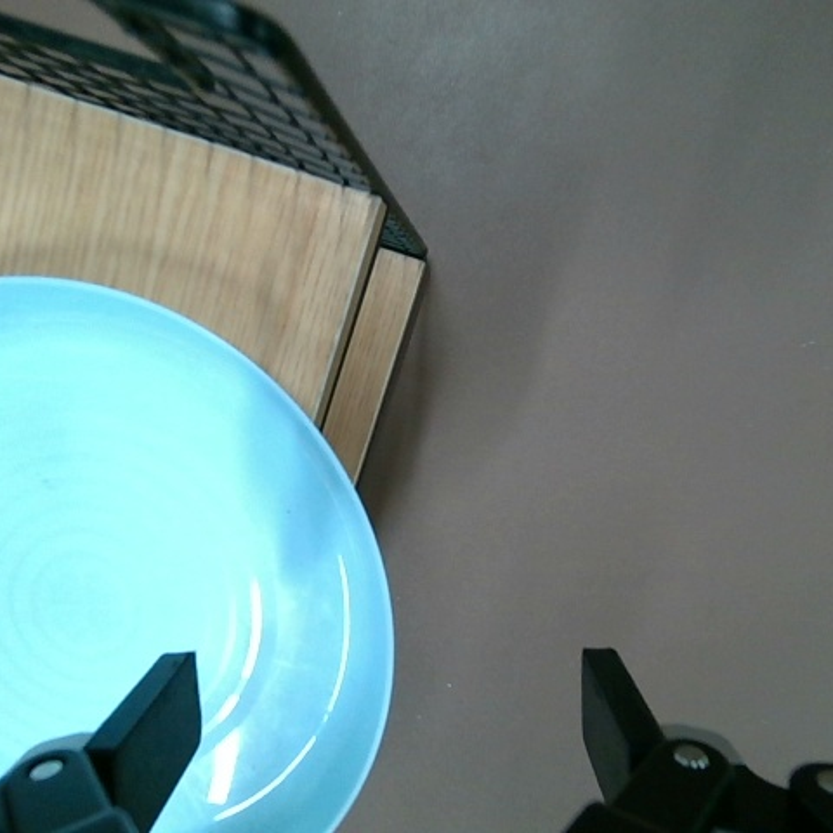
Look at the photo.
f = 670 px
Figure out the three-component gripper-frame offset to the plate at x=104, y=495. (Unit: cm)
left 8, up 4 and forward 3

